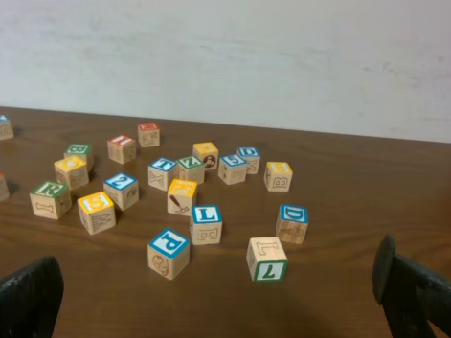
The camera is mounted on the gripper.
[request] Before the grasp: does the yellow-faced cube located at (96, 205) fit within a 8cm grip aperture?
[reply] Yes
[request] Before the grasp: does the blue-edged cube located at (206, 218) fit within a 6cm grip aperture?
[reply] Yes
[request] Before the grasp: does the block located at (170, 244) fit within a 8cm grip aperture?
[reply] Yes
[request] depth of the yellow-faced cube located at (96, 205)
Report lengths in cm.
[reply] 33cm
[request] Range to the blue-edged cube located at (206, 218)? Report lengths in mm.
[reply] 323mm
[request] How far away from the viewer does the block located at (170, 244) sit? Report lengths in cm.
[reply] 29cm
